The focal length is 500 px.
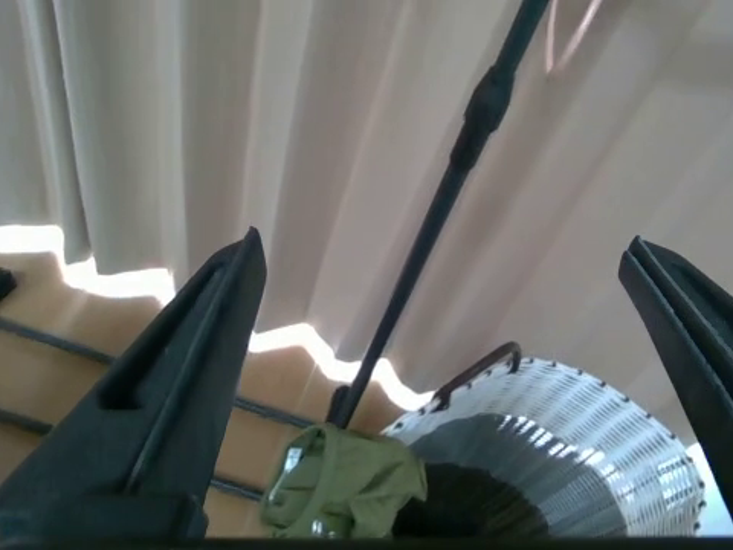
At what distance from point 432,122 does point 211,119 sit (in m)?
0.354

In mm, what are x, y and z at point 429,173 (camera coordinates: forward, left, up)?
(819, -108, 168)

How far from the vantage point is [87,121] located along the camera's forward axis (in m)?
0.851

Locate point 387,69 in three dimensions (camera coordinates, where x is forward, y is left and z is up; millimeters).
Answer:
(718, -32, 297)

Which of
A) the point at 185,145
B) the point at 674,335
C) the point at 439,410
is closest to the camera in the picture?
the point at 674,335

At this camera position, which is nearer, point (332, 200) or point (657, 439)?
point (657, 439)

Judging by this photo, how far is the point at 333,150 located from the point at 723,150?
1.940 ft

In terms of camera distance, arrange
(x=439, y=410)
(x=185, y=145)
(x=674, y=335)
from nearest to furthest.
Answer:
1. (x=674, y=335)
2. (x=439, y=410)
3. (x=185, y=145)

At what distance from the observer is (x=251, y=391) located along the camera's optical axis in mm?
989

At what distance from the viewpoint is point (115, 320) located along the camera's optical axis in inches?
39.97

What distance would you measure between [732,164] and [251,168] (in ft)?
2.499

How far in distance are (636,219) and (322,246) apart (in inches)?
22.00

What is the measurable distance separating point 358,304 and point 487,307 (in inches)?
10.47

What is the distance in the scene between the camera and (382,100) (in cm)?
75.0

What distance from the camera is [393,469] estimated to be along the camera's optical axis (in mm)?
483

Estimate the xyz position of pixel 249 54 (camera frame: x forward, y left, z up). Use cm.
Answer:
(73.9, 16.7, 32.1)

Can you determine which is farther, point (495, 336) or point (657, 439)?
point (495, 336)

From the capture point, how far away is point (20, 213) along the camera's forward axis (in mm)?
1029

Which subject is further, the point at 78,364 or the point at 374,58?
the point at 78,364

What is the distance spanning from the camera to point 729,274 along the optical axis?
74.4 cm

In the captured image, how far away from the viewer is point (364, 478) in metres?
0.463

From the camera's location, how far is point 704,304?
0.478ft

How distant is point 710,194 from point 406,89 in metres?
0.488
